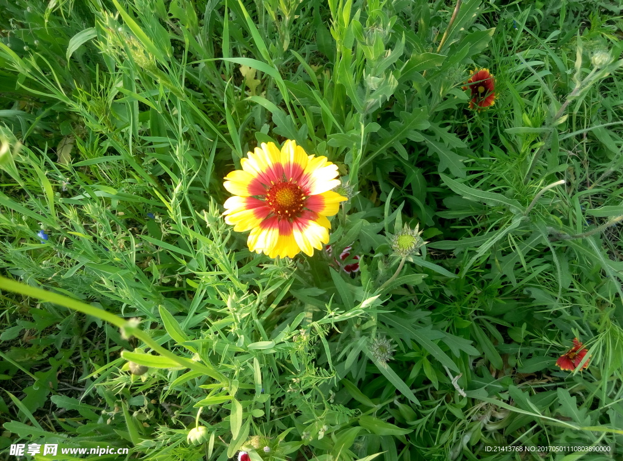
### So how far away from us is the surface at x=414, y=166 in this picture?
34.8 centimetres

### how far away is the red flower head @ x=481, y=89 from the camera in this shot
33.7 centimetres

### Guess how far the green flower bud @ x=407, y=241 is from the lens.
23.3 centimetres

### Given 60 centimetres, is the flower center disc @ x=285, y=199 nearer the camera than that? True or false?
true

### What's the range from the camera to the thin green stalk @ x=554, y=124?
25.9 centimetres

### Depth reading at the green leaf @ x=482, y=195?
27.1 centimetres

